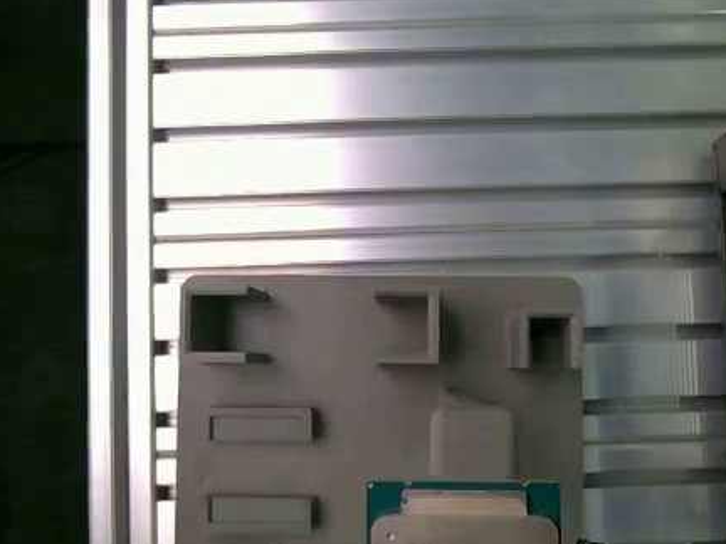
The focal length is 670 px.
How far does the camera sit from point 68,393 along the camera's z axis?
49.02 inches

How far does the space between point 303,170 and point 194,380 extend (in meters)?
0.130

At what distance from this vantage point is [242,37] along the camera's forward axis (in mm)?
395

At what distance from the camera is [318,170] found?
1.250 ft

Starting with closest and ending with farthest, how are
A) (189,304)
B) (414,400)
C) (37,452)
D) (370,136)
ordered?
(189,304), (414,400), (370,136), (37,452)

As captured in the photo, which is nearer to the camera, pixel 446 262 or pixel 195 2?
pixel 446 262

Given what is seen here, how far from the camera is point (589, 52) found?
1.228ft

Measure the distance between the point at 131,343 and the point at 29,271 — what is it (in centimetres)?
102.4

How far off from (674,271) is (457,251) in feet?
0.396

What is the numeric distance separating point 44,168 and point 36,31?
0.850 ft

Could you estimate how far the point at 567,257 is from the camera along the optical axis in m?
0.363

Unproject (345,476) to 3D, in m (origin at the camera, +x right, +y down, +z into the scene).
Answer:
(-0.009, 0.110, 0.353)

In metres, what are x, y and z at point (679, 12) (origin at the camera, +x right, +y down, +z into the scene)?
(0.179, -0.147, 0.371)

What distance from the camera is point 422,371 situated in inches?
14.00

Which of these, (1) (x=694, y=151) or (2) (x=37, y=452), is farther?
(2) (x=37, y=452)

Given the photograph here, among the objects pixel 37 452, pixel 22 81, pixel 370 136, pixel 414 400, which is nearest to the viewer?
pixel 414 400

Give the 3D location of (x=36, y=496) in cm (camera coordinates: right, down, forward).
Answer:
(-59.1, 40.8, 122.7)

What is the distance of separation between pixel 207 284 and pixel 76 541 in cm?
108.8

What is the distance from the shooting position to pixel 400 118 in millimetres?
380

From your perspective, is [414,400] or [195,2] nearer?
[414,400]

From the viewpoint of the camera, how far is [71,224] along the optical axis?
128.2 centimetres

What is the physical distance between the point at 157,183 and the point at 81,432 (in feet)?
3.254

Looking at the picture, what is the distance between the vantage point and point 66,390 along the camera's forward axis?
1.246 m
